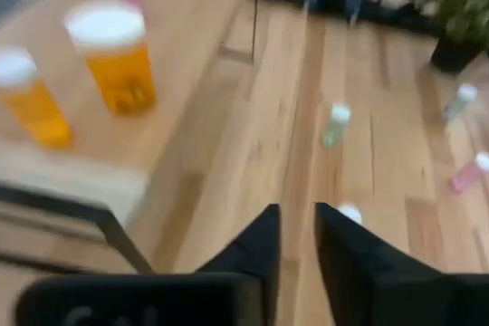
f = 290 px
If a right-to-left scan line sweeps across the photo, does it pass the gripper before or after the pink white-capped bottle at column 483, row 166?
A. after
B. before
A
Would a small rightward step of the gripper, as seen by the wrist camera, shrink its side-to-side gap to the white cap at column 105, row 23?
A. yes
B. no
B
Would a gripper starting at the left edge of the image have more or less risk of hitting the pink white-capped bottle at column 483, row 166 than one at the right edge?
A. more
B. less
B
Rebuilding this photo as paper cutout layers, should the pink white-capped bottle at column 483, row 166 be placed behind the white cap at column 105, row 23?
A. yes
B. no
A
